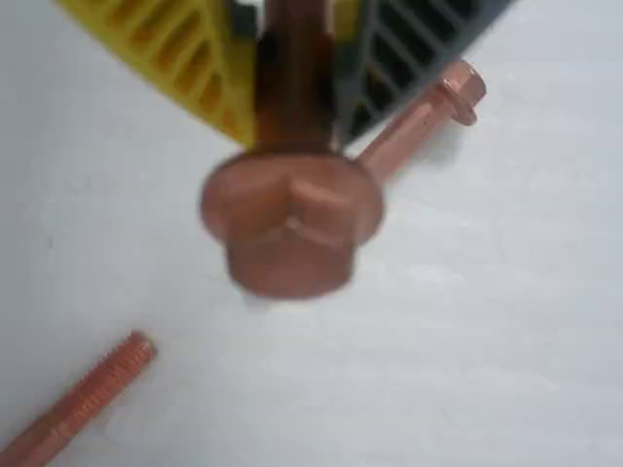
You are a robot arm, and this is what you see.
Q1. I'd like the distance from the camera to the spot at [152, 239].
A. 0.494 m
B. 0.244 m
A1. B

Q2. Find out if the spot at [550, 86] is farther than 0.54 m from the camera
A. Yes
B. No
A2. B

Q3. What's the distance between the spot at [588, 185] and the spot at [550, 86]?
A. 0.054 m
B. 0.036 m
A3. A

